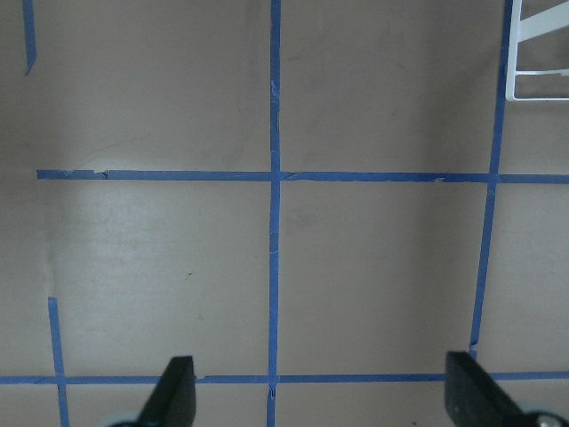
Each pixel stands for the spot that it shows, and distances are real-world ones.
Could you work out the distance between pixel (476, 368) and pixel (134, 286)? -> around 15.8 inches
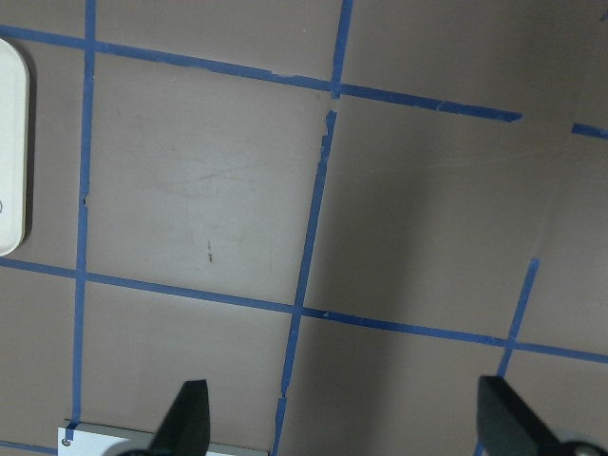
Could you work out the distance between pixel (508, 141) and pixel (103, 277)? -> around 17.7 inches
